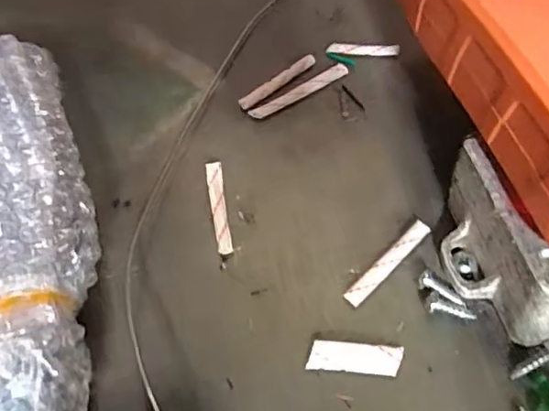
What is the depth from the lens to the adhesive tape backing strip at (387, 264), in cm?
16.6
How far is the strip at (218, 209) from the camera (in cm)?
17.8
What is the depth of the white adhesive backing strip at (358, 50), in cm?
22.2
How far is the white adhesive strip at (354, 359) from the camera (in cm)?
14.9
